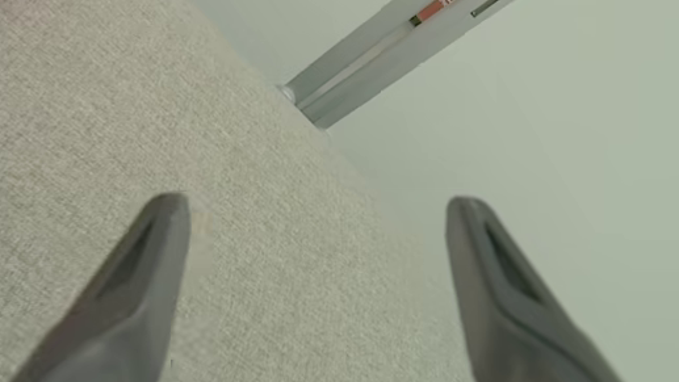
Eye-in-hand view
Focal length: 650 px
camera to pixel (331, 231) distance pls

Approx. 38.5 cm.

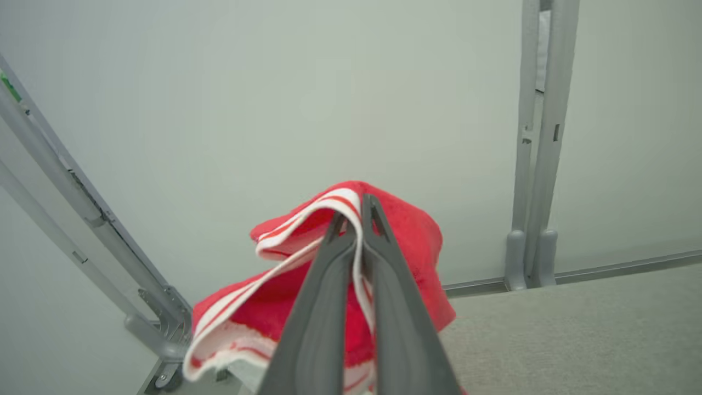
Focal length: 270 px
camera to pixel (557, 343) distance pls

Approx. 31.3 cm.

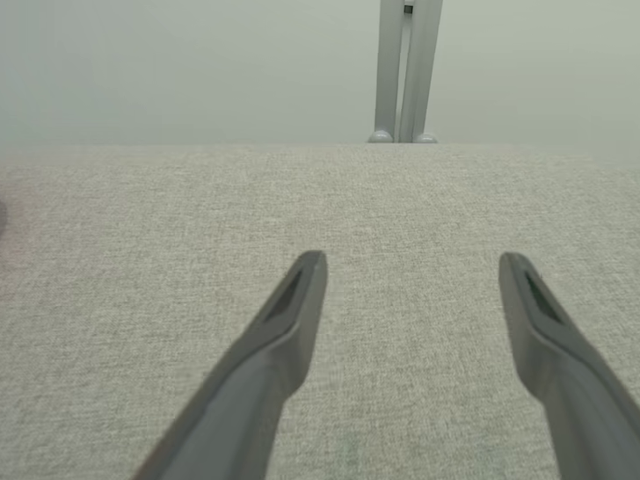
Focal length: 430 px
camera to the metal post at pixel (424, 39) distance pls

Approx. 57.5 cm.

